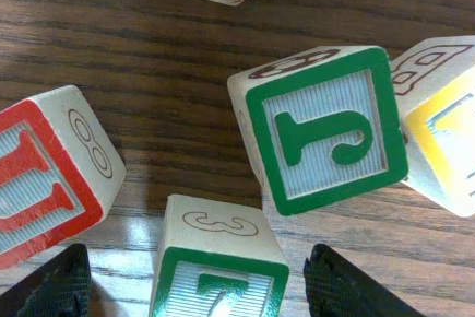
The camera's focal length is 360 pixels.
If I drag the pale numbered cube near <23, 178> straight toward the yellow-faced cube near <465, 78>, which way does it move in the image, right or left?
Right

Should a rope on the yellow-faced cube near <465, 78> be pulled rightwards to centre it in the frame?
No

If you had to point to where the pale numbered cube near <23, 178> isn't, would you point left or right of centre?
Right

